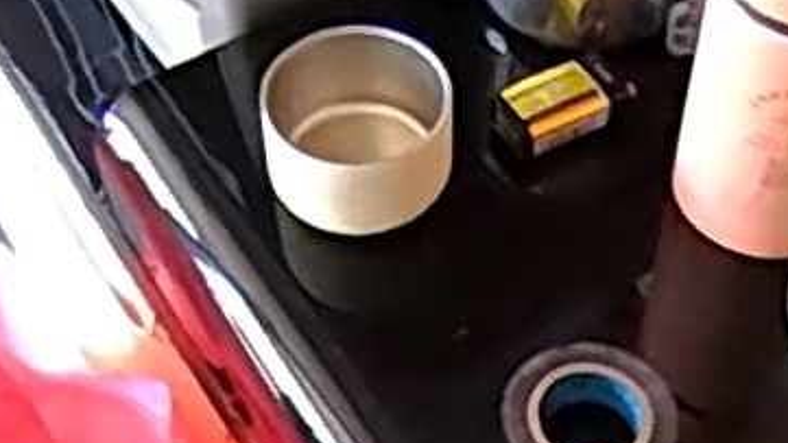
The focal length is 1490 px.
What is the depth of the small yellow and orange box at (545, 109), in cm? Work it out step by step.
Edge pixels: (496, 133), (602, 86)
Physical size ≈ 4.3 cm
Size in the image = √((602 − 496)² + (133 − 86)²) = 116 px
Depth = focal length × physical size ÷ size in the image = 1490 × 4.3 ÷ 116 = 55.2 cm
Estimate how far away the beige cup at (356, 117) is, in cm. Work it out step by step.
Edge pixels: (356, 24), (356, 238)
Physical size ≈ 7.7 cm
Size in the image = 238 − 24 = 214 px
Depth = focal length × physical size ÷ size in the image = 1490 × 7.7 ÷ 214 = 53.6 cm
